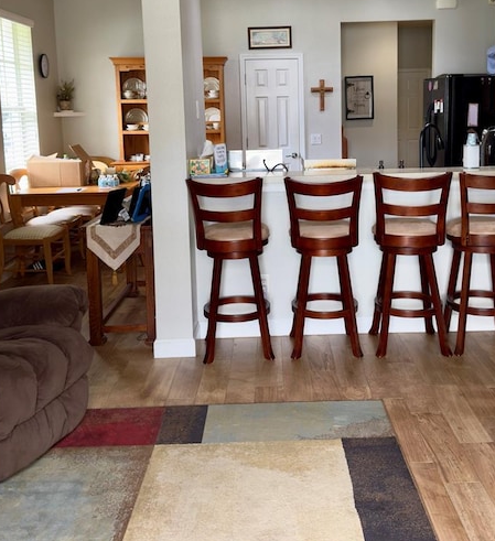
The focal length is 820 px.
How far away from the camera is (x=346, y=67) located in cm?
984

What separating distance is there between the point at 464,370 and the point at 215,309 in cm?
138

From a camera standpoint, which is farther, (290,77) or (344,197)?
(290,77)

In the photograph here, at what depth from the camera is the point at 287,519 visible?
2749mm

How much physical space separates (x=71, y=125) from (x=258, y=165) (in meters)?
4.12

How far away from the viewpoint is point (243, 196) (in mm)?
4706

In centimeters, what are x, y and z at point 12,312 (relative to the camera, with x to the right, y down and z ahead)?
(-104, 19, 369)

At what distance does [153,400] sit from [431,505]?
160cm

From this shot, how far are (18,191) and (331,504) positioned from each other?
5.38 meters

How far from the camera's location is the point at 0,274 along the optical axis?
6598 millimetres

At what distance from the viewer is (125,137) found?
8.84 metres

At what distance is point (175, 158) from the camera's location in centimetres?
453

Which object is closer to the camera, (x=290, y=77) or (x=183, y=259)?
(x=183, y=259)

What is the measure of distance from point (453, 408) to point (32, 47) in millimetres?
6011

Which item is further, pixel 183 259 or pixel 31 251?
pixel 31 251

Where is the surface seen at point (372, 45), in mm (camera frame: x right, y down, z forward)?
(1496, -2700, 9814)

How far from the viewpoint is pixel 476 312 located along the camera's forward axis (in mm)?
4512

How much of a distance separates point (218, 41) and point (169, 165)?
4.41m

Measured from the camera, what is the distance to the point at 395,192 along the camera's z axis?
194 inches

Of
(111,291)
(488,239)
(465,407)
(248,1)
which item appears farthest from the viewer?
(248,1)

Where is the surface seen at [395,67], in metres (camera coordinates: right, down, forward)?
(1.77, -2.43, 9.79)

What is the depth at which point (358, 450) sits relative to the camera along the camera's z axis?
328 cm

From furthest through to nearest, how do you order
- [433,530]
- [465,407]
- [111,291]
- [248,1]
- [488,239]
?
[248,1]
[111,291]
[488,239]
[465,407]
[433,530]
